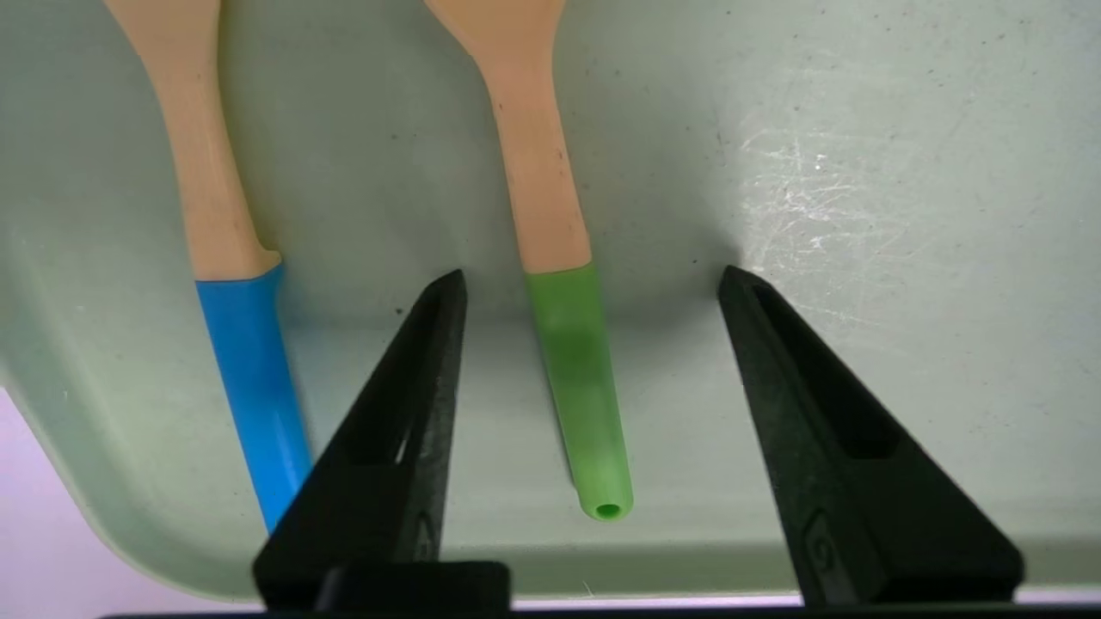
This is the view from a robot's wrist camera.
Input: width check, the green handle seen at (x=576, y=387) vs 3 cm: is it wider
Output: no
Input: Report the depth value at the spoon seen at (x=244, y=369). No need to be exact.
Output: 11 cm
Input: Tell me the distance between the green handle seen at (x=576, y=387) and the spoon seen at (x=244, y=369). No need to be exact.
Output: 7 cm
